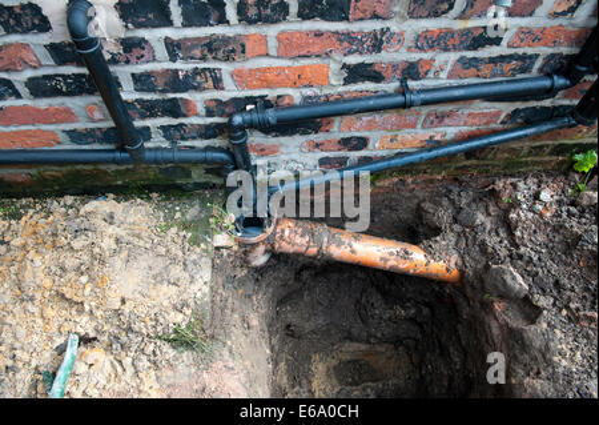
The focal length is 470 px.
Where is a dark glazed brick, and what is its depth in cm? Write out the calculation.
Location: (112, 55)
Edges: (49, 53), (153, 51)
Apparent size = √((153 - 49)² + (53 - 51)²) = 104 px
Actual size ≈ 20.5 cm
Distance from the camera = focal length · actual size / apparent size = 470 · 20.5 / 104 = 92.6 cm
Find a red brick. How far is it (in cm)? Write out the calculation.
Location: (337, 43)
Edges: (278, 44), (402, 40)
Apparent size = √((402 - 278)² + (44 - 40)²) = 124 px
Actual size ≈ 25.4 cm
Distance from the camera = focal length · actual size / apparent size = 470 · 25.4 / 124 = 96.3 cm
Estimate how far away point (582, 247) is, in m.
1.158
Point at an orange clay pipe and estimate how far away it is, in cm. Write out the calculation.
Location: (353, 248)
Edges: (270, 232), (459, 275)
Apparent size = √((459 - 270)² + (275 - 232)²) = 194 px
Actual size ≈ 50.6 cm
Distance from the camera = focal length · actual size / apparent size = 470 · 50.6 / 194 = 122.6 cm
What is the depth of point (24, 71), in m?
0.950
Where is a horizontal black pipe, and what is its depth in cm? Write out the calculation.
Location: (402, 101)
Edges: (229, 123), (570, 83)
Apparent size = √((570 - 229)² + (123 - 83)²) = 343 px
Actual size ≈ 76.7 cm
Distance from the camera = focal length · actual size / apparent size = 470 · 76.7 / 343 = 105.1 cm
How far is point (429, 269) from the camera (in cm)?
124.9
